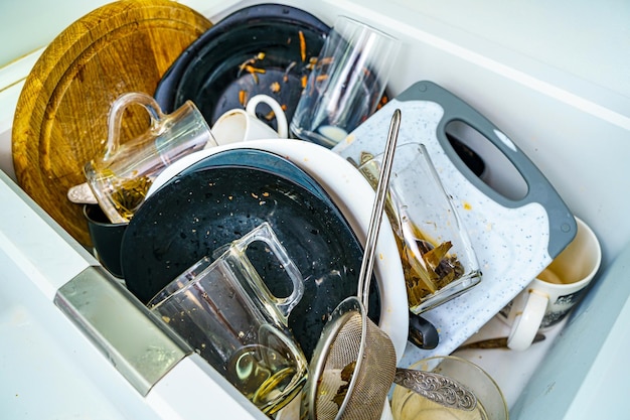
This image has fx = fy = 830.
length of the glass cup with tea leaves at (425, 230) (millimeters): 130
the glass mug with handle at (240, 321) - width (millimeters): 122
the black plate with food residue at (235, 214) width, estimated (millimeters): 197
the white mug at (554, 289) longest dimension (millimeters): 122
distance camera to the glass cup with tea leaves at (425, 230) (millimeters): 689
